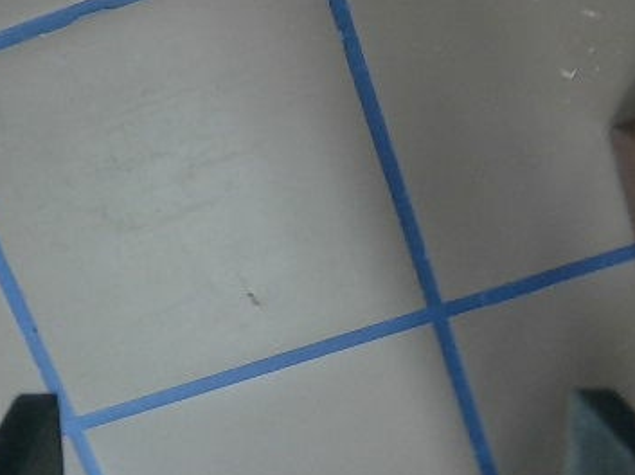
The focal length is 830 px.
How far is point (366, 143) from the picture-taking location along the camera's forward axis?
19.02 inches

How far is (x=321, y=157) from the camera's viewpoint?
19.06 inches

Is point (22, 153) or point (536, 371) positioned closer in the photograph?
point (22, 153)

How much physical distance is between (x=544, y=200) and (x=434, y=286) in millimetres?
81

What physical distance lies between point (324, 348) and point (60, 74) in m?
0.23

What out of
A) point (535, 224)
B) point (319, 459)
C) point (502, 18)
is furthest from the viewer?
point (319, 459)

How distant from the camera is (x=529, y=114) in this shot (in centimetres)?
48.4

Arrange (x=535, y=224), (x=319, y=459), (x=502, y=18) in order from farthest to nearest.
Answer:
(x=319, y=459), (x=535, y=224), (x=502, y=18)

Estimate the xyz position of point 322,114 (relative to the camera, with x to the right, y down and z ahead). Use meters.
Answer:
(0.003, -0.071, 0.477)

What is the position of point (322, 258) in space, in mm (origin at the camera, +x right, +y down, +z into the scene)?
(3, 12, 500)

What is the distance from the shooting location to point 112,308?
50.3 cm

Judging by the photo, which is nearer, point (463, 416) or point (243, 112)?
point (243, 112)

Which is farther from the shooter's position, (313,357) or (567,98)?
(313,357)

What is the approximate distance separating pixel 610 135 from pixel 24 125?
33.9 cm

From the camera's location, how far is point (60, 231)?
19.20 inches

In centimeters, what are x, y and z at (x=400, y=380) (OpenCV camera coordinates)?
(5.0, 8.7, 52.4)

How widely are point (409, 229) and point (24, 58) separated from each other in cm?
24.5

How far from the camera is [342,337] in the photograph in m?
0.52

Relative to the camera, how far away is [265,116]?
0.48 metres

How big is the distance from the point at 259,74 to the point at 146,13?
0.240 ft

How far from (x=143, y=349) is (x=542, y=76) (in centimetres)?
28.6

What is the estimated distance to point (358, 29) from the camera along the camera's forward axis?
18.33 inches

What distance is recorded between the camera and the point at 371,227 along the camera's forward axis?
49.7 cm
